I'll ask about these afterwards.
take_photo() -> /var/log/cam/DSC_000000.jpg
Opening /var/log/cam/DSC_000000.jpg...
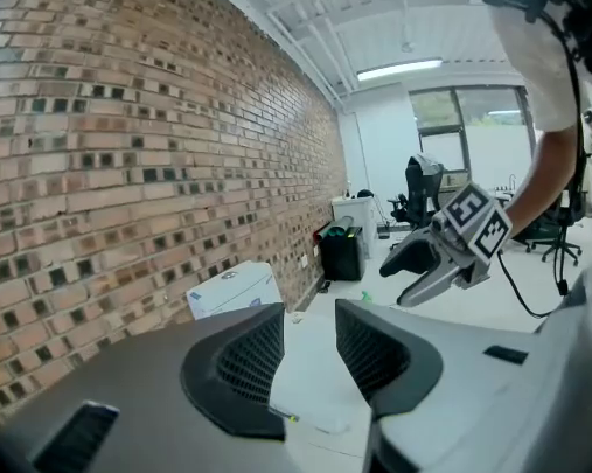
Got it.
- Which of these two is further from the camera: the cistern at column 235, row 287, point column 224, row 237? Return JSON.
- {"value": "point column 224, row 237"}
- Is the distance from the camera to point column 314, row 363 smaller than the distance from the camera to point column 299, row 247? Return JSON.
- {"value": true}
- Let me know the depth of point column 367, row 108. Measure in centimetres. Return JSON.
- {"value_cm": 259.3}
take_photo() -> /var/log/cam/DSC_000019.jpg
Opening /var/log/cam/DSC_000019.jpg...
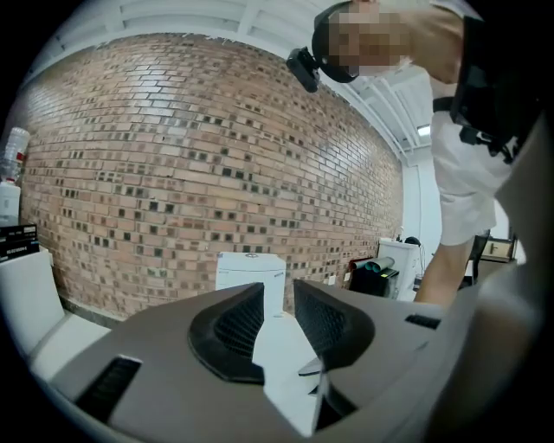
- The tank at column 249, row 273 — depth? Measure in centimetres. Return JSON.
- {"value_cm": 57.2}
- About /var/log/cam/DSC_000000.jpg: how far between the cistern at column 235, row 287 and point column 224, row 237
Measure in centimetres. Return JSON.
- {"value_cm": 28.2}
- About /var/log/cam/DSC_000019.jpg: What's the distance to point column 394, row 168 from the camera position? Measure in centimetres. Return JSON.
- {"value_cm": 185.7}
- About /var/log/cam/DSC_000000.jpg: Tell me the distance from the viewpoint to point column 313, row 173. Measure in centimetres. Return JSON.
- {"value_cm": 175.4}
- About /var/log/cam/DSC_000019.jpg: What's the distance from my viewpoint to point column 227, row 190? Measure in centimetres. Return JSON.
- {"value_cm": 69.3}
